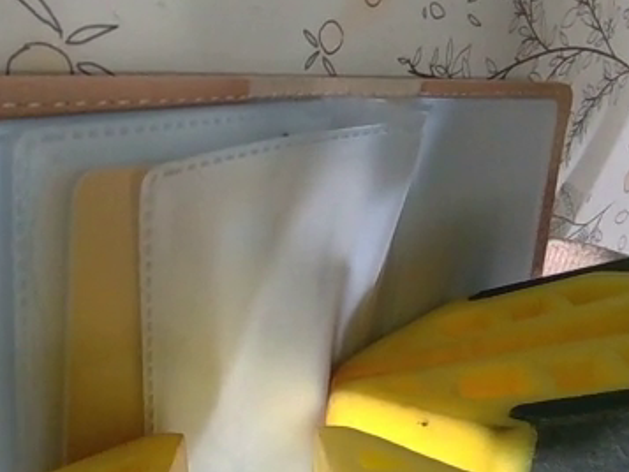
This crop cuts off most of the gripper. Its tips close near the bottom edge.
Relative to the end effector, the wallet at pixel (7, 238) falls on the left.
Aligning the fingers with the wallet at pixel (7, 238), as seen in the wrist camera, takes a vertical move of 36 mm up.
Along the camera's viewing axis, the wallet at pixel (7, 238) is 77 mm out.
